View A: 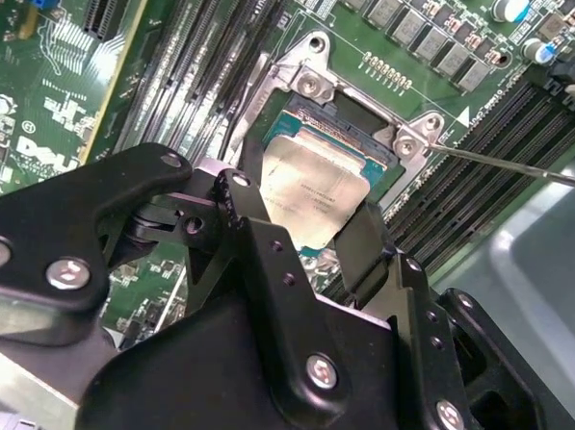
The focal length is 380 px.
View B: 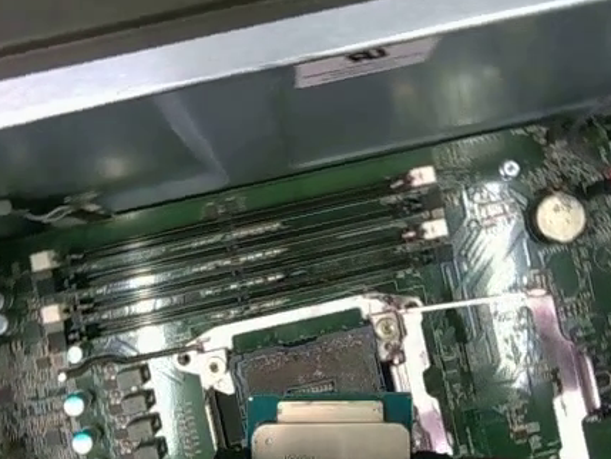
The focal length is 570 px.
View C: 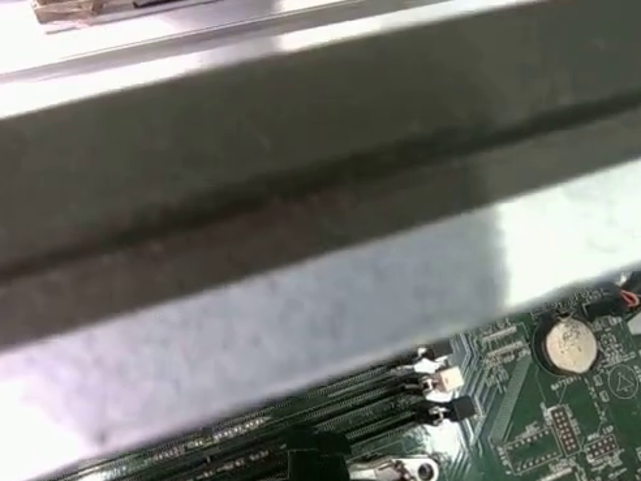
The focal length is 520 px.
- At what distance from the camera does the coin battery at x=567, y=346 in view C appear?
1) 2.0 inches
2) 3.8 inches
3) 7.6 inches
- 3
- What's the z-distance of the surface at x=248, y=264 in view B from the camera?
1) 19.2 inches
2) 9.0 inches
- 2
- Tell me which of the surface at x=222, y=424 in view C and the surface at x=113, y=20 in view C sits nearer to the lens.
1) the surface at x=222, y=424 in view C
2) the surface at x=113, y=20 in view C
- 1
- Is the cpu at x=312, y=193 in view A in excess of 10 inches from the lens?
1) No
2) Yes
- 1
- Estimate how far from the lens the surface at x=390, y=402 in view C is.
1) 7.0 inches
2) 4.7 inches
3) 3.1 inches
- 1
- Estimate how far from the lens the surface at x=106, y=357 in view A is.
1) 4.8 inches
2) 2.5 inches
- 2
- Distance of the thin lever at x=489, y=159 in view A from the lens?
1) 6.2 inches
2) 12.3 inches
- 1
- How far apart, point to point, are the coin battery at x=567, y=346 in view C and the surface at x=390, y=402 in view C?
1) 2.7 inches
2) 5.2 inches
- 1
